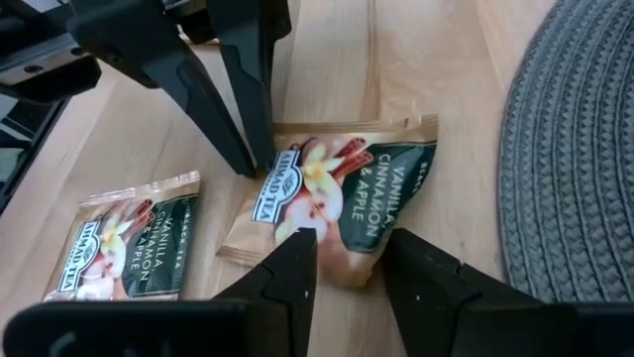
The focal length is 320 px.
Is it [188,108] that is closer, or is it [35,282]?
[188,108]

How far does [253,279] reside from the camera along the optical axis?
0.07 metres

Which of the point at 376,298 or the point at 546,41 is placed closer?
the point at 376,298

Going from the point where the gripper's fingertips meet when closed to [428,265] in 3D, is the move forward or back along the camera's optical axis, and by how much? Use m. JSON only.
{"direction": "back", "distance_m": 0.034}

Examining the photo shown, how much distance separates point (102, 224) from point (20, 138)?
5.26 inches

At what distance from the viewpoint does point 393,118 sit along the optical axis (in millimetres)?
130

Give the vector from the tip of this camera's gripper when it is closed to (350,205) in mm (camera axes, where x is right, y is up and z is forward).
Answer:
(0, 10, -2)

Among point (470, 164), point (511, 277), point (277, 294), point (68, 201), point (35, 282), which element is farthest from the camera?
point (68, 201)

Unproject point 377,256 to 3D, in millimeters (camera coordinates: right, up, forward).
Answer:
(18, -23, 98)

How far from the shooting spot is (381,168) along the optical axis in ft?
0.36

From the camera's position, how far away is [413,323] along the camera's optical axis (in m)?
0.08

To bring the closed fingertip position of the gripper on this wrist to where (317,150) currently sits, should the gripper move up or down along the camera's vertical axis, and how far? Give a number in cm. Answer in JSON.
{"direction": "up", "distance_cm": 3.0}

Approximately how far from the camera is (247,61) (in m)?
0.11

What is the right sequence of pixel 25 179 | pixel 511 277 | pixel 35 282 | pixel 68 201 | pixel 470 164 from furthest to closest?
pixel 25 179 → pixel 68 201 → pixel 35 282 → pixel 470 164 → pixel 511 277

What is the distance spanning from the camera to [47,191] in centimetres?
18.6

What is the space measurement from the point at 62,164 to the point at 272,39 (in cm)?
15.5

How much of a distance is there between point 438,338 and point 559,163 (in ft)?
0.23

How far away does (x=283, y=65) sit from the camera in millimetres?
169

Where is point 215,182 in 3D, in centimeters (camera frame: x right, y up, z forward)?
(-4.6, -0.1, 14.5)

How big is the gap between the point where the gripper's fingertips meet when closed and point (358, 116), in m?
0.05

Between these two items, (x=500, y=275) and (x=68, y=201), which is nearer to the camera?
(x=500, y=275)

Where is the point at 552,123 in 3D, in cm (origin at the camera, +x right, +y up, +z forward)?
(7.9, 1.9, 10.7)

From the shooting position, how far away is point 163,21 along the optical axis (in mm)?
109

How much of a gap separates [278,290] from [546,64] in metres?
0.12

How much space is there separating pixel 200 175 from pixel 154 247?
3.7 centimetres

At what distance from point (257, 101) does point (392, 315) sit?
0.283 ft

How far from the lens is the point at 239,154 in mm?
126
